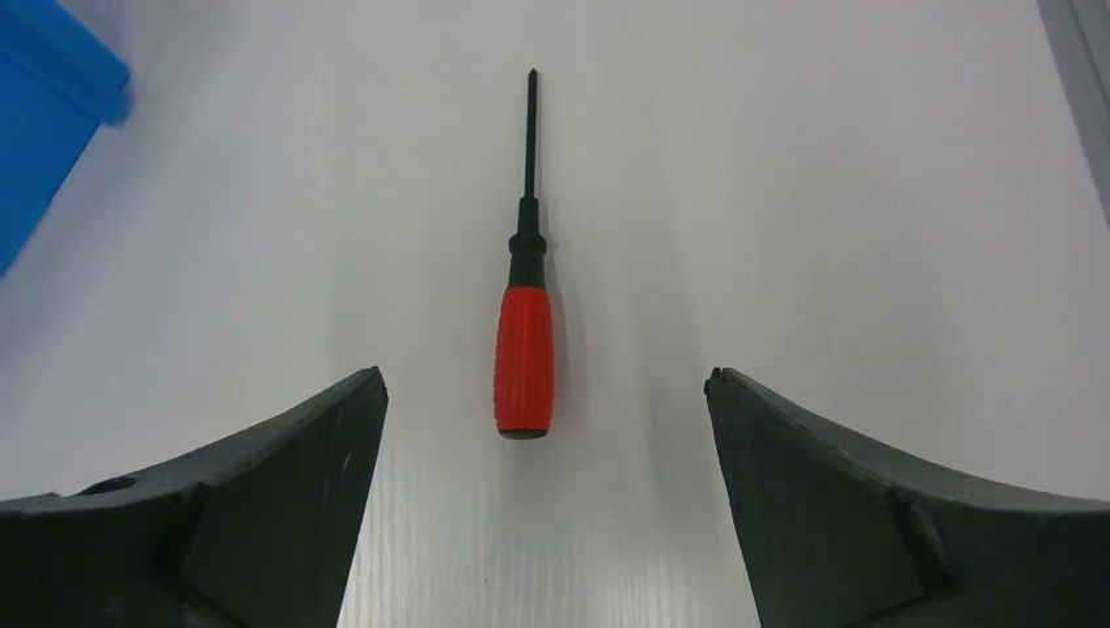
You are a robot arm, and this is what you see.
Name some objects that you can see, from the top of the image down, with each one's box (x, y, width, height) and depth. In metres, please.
- blue plastic bin: [0, 0, 130, 275], 0.231 m
- red black screwdriver: [493, 69, 61, 371], 0.205 m

